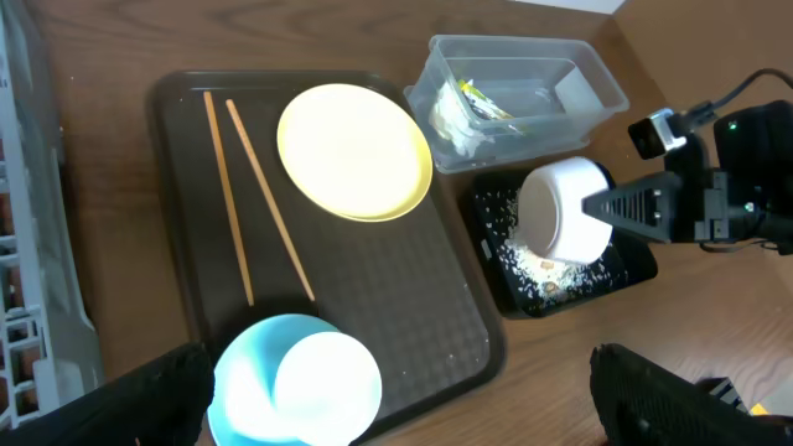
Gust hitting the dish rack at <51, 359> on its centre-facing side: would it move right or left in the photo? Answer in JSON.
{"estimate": "left"}
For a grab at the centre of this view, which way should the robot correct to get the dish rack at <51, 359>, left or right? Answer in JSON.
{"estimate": "left"}
